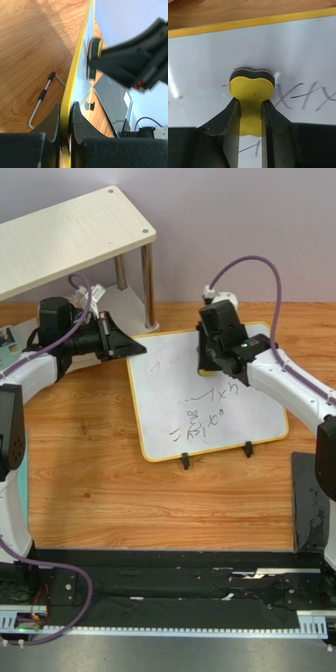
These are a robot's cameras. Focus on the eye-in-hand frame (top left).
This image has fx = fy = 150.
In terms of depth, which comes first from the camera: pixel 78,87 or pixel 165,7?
Pixel 78,87.
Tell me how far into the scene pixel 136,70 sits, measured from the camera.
24.1cm.
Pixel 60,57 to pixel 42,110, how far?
16.6cm.
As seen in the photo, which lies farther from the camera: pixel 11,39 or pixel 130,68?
Pixel 11,39.
